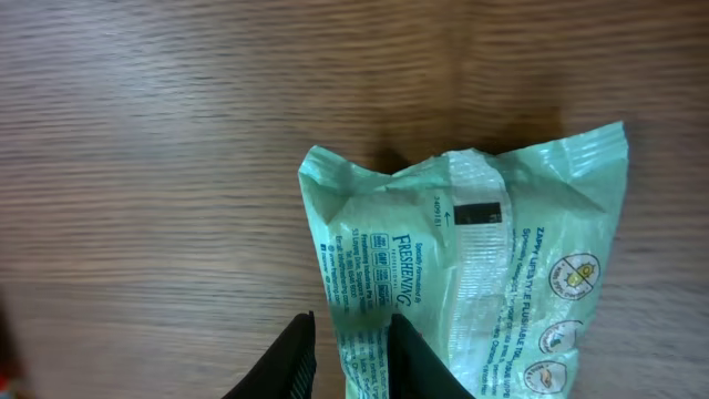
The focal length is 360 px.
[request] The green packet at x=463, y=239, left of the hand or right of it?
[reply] Right.
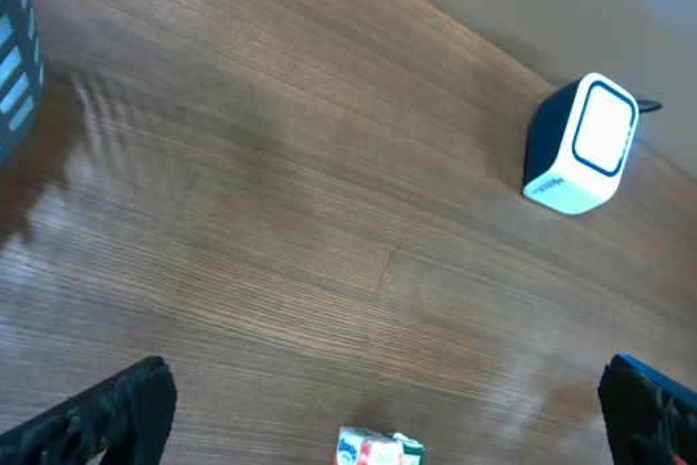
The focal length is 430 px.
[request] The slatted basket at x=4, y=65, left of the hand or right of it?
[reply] Left.
